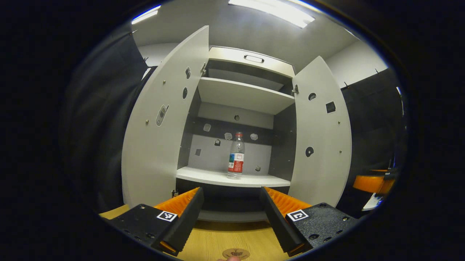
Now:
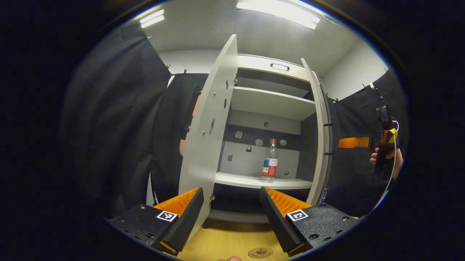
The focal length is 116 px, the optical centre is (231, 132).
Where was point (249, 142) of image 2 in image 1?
[218, 135]
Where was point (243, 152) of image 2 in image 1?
[211, 145]
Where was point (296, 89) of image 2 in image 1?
[271, 82]
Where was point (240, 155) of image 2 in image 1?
[208, 149]
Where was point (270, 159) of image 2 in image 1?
[235, 154]
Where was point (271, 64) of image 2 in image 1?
[245, 56]
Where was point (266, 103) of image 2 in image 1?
[235, 95]
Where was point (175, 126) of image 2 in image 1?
hidden
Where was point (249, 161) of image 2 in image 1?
[218, 156]
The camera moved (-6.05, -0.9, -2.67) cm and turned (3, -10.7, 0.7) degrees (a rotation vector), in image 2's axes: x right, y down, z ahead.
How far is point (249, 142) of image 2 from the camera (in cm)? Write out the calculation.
In image 1: (218, 135)
Lens distortion: small
With the camera's turn undone = (218, 135) rotated by (-3, 10.7, -0.7) degrees = (240, 141)
Parallax in x = 240 - 249 = -9 px, too small to triangulate
Depth ≈ 68.6 cm
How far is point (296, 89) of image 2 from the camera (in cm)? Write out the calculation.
In image 1: (271, 82)
Lens distortion: too large to triangulate
Depth ≈ 58.7 cm
